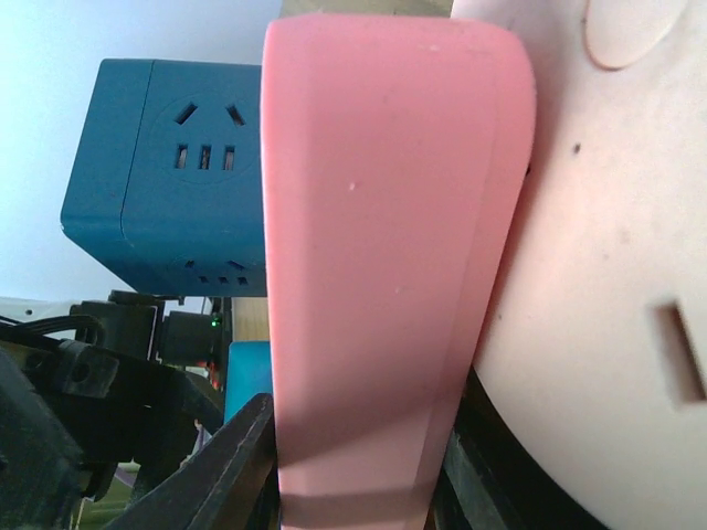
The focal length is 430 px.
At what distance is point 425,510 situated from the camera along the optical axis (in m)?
0.09

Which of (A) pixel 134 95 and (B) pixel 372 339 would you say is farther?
(A) pixel 134 95

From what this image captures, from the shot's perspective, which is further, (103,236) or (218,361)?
(218,361)

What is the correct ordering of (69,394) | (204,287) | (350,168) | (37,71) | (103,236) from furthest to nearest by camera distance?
(37,71)
(69,394)
(204,287)
(103,236)
(350,168)

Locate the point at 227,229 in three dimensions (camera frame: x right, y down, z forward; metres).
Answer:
(-0.033, -0.010, 0.112)

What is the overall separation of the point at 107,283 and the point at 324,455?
2.718 ft

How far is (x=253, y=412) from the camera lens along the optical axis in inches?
3.11

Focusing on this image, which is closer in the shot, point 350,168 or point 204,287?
point 350,168

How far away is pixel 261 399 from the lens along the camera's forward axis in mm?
85

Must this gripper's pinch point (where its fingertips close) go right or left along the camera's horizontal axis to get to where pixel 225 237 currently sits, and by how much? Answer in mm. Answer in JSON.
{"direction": "left", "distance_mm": 35}

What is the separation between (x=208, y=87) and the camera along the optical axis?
0.402ft

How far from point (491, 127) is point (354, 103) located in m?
0.02

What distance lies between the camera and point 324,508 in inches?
3.33

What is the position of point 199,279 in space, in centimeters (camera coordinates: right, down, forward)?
(-4.8, 0.4, 13.3)

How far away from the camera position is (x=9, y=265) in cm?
71.1

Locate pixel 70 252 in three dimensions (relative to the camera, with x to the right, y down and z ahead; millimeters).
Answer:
(-485, -25, 727)

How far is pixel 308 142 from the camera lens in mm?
49

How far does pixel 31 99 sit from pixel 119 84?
0.63 m

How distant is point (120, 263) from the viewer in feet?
0.39

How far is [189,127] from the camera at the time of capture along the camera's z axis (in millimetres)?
117

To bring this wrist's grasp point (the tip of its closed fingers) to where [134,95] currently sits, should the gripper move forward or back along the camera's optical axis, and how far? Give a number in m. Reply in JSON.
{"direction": "forward", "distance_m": 0.024}

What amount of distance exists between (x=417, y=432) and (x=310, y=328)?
0.03 meters

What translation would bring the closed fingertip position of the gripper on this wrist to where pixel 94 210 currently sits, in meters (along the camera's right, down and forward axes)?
(-0.066, -0.047, 0.012)

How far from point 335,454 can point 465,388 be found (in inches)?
1.02

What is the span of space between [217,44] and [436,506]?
666 millimetres

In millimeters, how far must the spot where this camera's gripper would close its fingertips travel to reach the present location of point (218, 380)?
413

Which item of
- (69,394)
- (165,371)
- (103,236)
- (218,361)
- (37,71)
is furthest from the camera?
(37,71)
